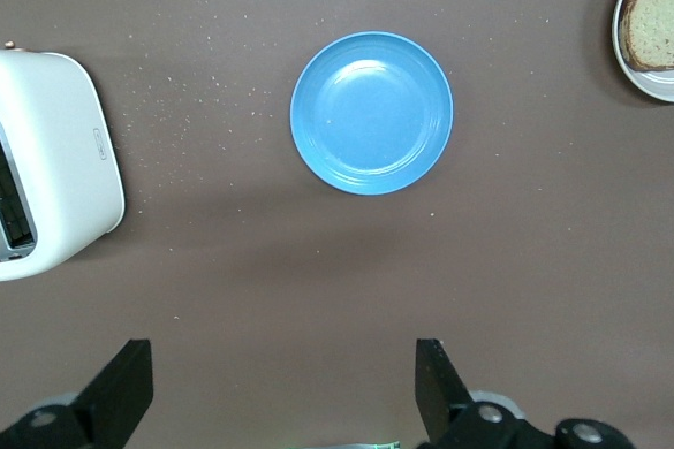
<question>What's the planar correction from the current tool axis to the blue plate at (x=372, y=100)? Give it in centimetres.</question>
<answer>Right 8.2 centimetres, then up 12.6 centimetres</answer>
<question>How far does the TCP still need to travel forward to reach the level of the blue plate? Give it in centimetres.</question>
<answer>~40.1 centimetres</answer>
